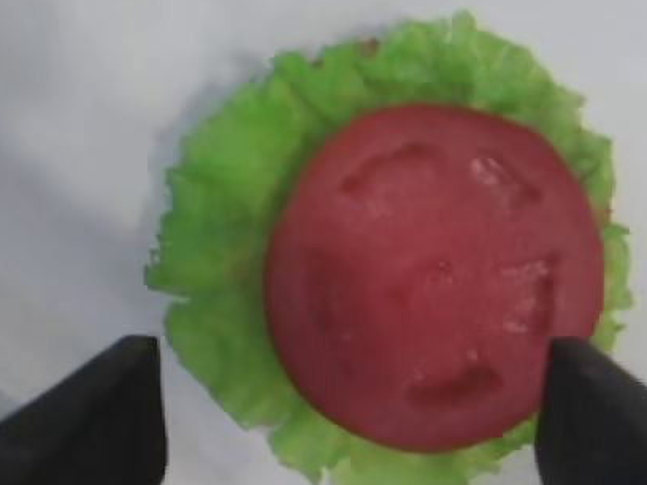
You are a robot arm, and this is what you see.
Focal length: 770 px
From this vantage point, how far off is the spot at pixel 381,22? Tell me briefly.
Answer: Close to 201 millimeters.
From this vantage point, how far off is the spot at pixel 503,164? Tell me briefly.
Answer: Close to 173 millimeters.
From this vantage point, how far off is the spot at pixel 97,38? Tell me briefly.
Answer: Close to 211 millimeters.
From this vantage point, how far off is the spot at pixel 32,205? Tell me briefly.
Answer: Close to 223 millimeters.
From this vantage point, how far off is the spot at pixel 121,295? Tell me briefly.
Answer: Close to 225 millimeters.
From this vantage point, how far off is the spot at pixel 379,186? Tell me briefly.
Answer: Close to 176 millimeters.
